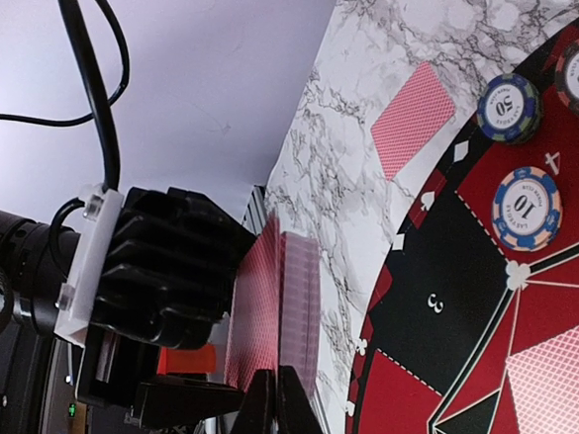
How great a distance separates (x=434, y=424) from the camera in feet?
0.59

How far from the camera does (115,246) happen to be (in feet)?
0.24

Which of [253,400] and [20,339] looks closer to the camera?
[253,400]

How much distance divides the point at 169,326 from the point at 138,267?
1.4 cm

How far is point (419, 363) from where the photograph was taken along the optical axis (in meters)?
0.21

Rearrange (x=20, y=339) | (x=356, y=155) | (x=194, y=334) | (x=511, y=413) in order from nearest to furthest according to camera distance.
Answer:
(x=194, y=334) → (x=511, y=413) → (x=356, y=155) → (x=20, y=339)

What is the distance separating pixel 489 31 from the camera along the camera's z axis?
17.9 centimetres

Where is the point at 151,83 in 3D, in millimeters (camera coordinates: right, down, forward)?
(-214, -209, 476)

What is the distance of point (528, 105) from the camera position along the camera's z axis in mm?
142

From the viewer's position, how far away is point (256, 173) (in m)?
0.64

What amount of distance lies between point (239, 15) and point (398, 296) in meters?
0.43

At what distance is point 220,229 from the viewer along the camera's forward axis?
0.07 metres

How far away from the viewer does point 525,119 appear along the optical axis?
0.471 feet

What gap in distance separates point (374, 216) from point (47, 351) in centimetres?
565.5

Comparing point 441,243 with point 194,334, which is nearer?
point 194,334

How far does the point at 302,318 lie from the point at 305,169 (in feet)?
1.10

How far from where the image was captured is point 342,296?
0.32 meters

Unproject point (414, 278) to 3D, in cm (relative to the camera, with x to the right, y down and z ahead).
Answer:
(8.9, 4.4, 22.9)

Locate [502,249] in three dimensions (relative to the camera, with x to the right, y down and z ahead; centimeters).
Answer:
(11.9, 1.9, 16.5)

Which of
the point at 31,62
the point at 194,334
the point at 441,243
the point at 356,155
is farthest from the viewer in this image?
the point at 31,62

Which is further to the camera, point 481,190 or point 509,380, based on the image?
point 481,190

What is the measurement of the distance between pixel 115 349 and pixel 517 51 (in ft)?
0.87

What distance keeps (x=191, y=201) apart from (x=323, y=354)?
297 mm
